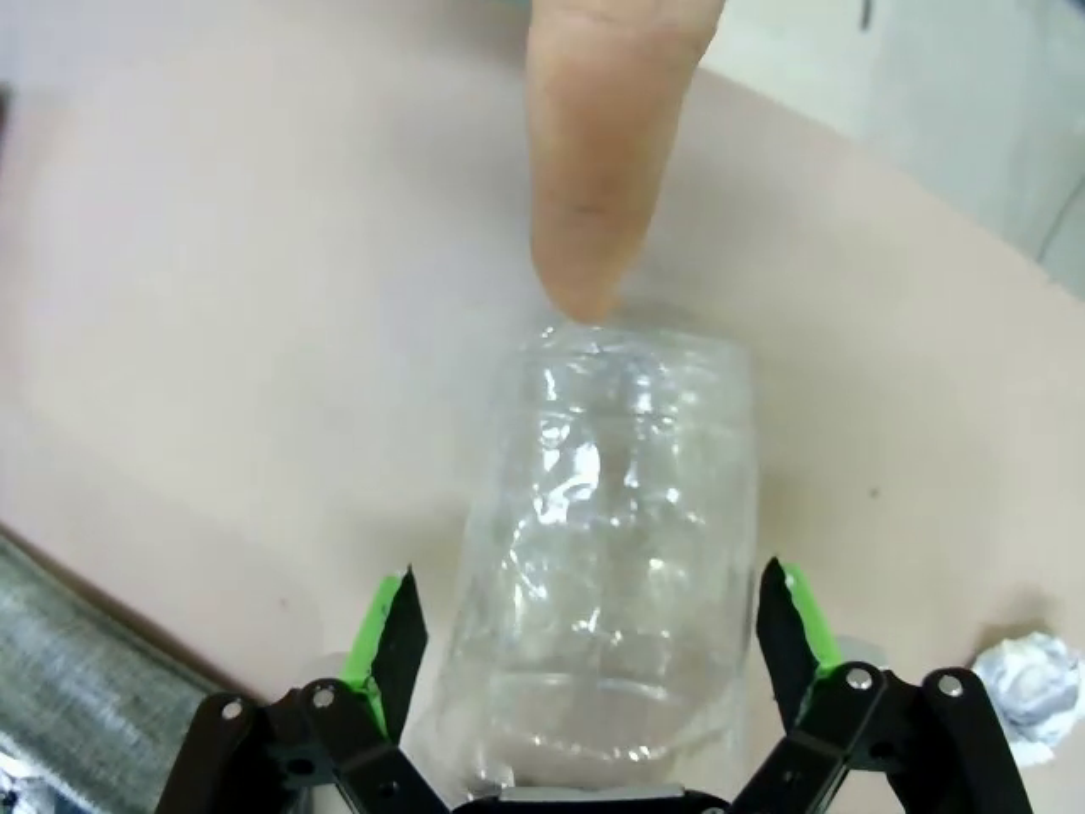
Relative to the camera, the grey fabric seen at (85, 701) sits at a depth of 6.2 in.
